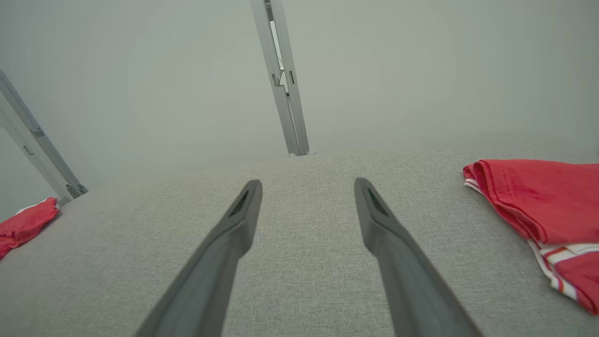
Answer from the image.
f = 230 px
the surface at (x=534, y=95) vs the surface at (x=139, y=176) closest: the surface at (x=534, y=95)
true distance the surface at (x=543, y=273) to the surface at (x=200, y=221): 38 centimeters
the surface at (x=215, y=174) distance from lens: 47 centimeters
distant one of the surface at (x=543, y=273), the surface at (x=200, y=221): the surface at (x=200, y=221)
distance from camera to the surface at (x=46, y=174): 85 centimeters
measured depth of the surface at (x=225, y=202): 36 centimeters
